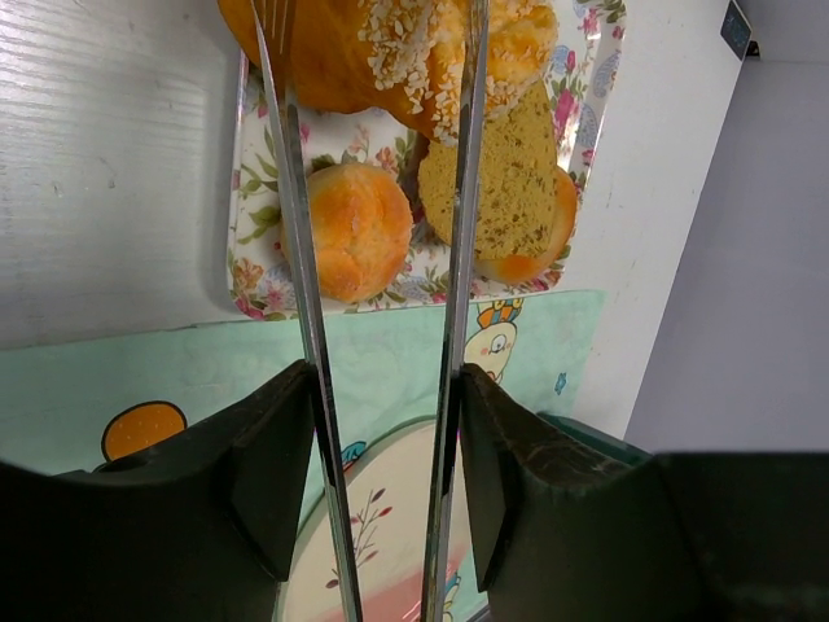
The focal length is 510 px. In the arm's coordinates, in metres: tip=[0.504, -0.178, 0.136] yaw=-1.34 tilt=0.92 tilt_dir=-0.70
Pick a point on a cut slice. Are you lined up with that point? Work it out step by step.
Cut slice: at (504, 182)
Where the gripper would land if lowered straight down: (223, 294)
Gap right in the picture ≈ 0.150 m
Gap up in the picture ≈ 0.035 m
Picture right, in the arm's axes = (cos(yaw), sin(yaw)) = (cos(-1.34), sin(-1.34)) = (0.229, -0.973)
Picture up, in the arm's axes = (-sin(yaw), cos(yaw)) = (0.973, 0.229)
Move = gap right * picture right + gap up * picture up = 0.150 * (0.229, -0.973) + 0.035 * (0.973, 0.229) = (0.068, -0.138) m
Goal = tip + move = (0.504, -0.178) + (0.068, -0.138) = (0.572, -0.316) m
Distance to move = sqrt(0.068^2 + (-0.138)^2) = 0.154 m
Lined up (within 0.02 m)? 0.154 >= 0.02, so no
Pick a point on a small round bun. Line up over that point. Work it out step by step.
Small round bun: at (351, 231)
Where the gripper would land if lowered straight down: (223, 294)
Gap right in the picture ≈ 0.049 m
Gap up in the picture ≈ 0.022 m
Picture right, in the arm's axes = (cos(yaw), sin(yaw)) = (cos(-1.34), sin(-1.34)) = (0.229, -0.973)
Picture up, in the arm's axes = (-sin(yaw), cos(yaw)) = (0.973, 0.229)
Move = gap right * picture right + gap up * picture up = 0.049 * (0.229, -0.973) + 0.022 * (0.973, 0.229) = (0.033, -0.043) m
Goal = tip + move = (0.504, -0.178) + (0.033, -0.043) = (0.537, -0.221) m
Distance to move = sqrt(0.033^2 + (-0.043)^2) = 0.054 m
Lined up before the move (within 0.02 m)? 0.054 >= 0.02, so no
